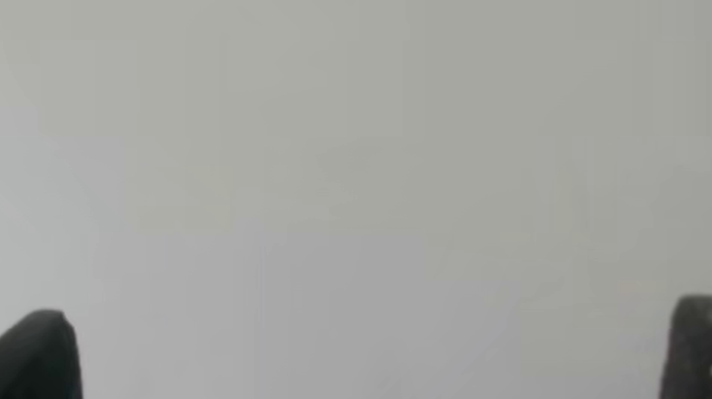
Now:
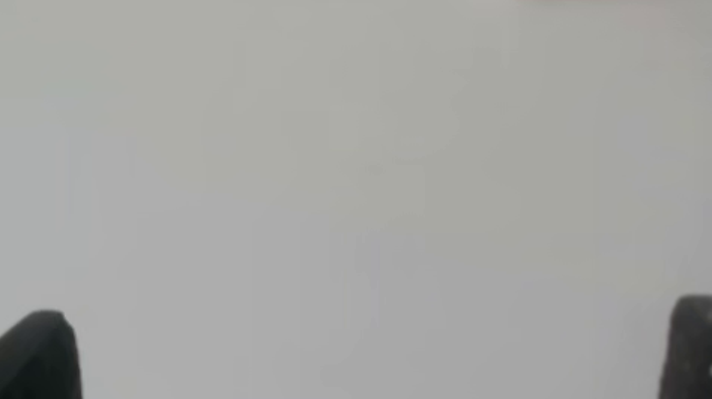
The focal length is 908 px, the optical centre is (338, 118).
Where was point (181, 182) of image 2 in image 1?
[118, 66]
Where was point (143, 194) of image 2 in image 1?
[79, 82]
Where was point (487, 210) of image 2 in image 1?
[448, 88]
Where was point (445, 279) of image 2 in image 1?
[403, 168]
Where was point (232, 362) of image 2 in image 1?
[186, 266]
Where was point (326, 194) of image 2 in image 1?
[277, 75]
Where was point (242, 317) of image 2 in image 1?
[194, 217]
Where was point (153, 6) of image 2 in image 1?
out of view
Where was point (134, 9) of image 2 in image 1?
out of view
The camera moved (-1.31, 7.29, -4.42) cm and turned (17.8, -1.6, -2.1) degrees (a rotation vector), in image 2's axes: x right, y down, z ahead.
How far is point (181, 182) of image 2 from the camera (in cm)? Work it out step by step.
Match in image 1: (118, 66)
Lens distortion: small
Corrected for the turn = (118, 66) rotated by (-17.8, 1.6, 2.1) degrees = (136, 345)
Shift in y = 345 - 182 = 163 px
Pixels from centre = 345 - 118 = 227 px
Depth = (focal length * move down - pixels from centre * move ahead) / shift = (908 * 7.29 - 227 * (-4.42)) / 163 = (6619.32 - (-1003.34)) / 163 = 7622.66 / 163 = 46.8 cm
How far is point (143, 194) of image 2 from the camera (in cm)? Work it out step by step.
Match in image 1: (79, 82)
Lens distortion: small
Corrected for the turn = (79, 82) rotated by (-17.8, 1.6, 2.1) degrees = (94, 360)
Shift in y = 360 - 194 = 166 px
Pixels from centre = 360 - 118 = 242 px
Depth = (focal length * move down - pixels from centre * move ahead) / shift = (908 * 7.29 - 242 * (-4.42)) / 166 = (6619.32 - (-1069.64)) / 166 = 7688.96 / 166 = 46.3 cm
